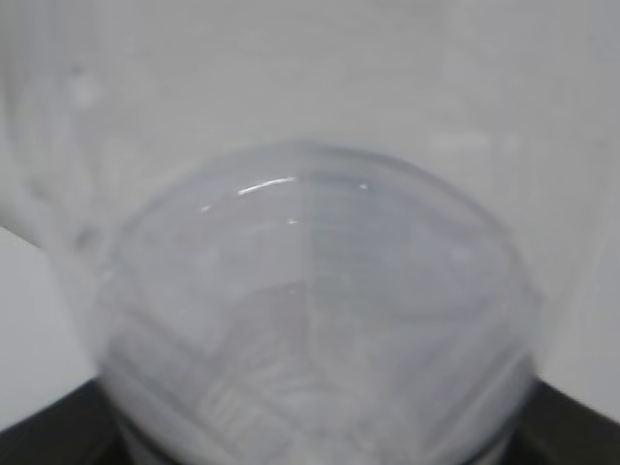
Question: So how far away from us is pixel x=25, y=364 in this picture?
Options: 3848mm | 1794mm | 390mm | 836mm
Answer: 390mm

